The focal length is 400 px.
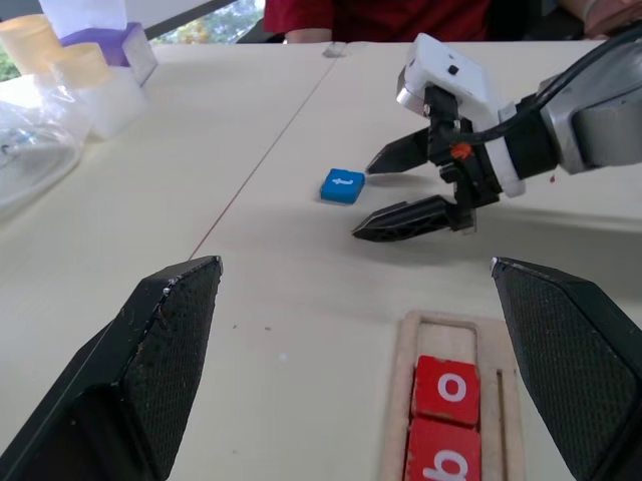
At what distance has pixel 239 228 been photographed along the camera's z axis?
0.310m

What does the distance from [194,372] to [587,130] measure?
234 mm

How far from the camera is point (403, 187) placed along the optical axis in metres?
0.326

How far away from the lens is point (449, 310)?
0.236 meters

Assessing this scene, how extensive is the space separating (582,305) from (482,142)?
0.568ft

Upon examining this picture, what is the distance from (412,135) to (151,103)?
357 mm

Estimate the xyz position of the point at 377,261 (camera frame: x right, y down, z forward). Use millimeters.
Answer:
(39, 12, 268)

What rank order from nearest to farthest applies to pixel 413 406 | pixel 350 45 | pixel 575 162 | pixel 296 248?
pixel 413 406, pixel 575 162, pixel 296 248, pixel 350 45

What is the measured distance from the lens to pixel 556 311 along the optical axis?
75 mm

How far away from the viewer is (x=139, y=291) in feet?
0.236

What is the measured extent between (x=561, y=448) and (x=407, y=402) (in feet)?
0.427

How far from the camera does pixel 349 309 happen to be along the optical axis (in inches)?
9.57

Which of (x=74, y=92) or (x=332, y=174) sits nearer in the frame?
(x=332, y=174)

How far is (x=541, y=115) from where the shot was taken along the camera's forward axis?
8.80 inches

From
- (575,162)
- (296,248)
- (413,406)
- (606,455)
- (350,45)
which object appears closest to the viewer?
(606,455)

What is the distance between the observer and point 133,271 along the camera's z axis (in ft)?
0.946

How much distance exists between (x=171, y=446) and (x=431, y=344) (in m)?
0.176

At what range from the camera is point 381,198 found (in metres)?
0.319

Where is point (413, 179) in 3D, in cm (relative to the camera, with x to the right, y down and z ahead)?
(7.8, -5.3, 33.2)

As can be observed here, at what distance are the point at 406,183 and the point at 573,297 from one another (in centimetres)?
26.6

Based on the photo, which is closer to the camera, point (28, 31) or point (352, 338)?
point (352, 338)

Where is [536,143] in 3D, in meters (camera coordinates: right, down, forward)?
(0.126, -0.058, 0.229)

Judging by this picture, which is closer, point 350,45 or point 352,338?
point 352,338
